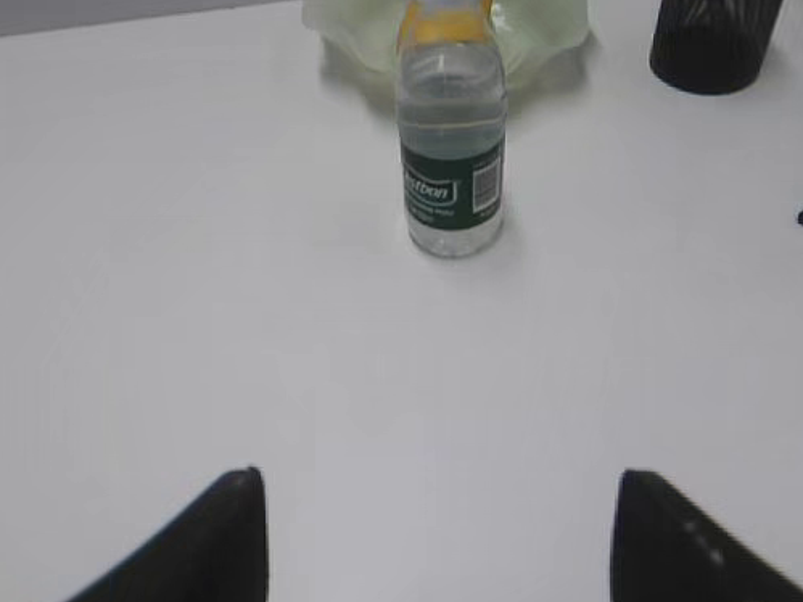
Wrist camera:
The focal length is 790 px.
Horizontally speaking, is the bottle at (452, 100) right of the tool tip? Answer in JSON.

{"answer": true}

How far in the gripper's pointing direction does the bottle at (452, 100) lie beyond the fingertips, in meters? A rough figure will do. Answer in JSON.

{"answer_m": 0.30}

